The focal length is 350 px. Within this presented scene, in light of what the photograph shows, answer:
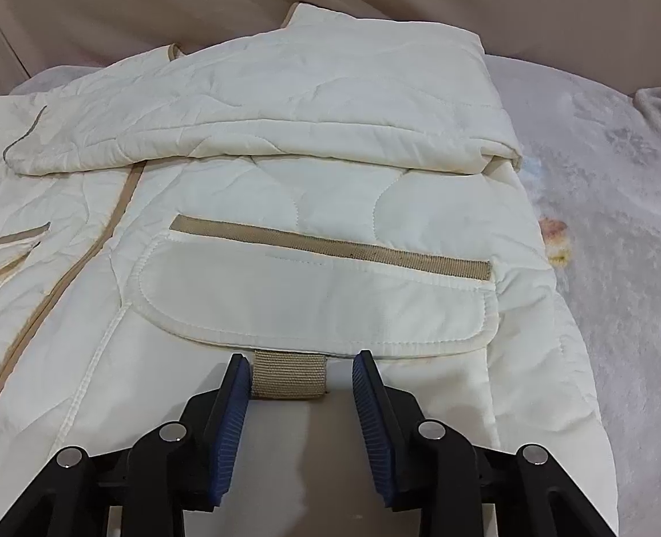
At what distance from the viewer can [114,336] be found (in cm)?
12.5

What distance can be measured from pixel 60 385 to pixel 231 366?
3.17 inches

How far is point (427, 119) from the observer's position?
190 millimetres

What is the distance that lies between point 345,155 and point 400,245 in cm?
6.3

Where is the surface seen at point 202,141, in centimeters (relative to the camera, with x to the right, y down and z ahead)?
(-7.8, -7.9, 19.9)

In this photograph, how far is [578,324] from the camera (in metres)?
0.14

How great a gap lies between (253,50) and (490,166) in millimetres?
195

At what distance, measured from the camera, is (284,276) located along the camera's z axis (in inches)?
5.70

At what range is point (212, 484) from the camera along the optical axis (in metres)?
0.07

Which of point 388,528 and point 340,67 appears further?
point 340,67

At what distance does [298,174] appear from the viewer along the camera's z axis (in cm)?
18.7

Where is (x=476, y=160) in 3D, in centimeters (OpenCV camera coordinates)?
(8.1, -6.0, 17.9)

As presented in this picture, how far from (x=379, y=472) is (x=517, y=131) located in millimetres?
269

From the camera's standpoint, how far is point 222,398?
0.09 meters

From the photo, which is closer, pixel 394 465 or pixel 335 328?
pixel 394 465

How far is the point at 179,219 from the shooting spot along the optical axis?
0.18 meters

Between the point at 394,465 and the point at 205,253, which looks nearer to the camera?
the point at 394,465

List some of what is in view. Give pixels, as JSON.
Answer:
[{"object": "pale printed sheet", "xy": [643, 248]}]
